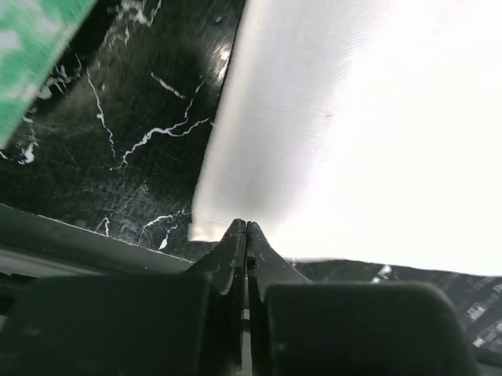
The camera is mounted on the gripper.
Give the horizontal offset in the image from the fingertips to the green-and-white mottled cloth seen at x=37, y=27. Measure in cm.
5.6 to the left
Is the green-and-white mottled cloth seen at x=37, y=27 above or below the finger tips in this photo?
above
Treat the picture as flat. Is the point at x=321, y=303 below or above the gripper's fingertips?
below
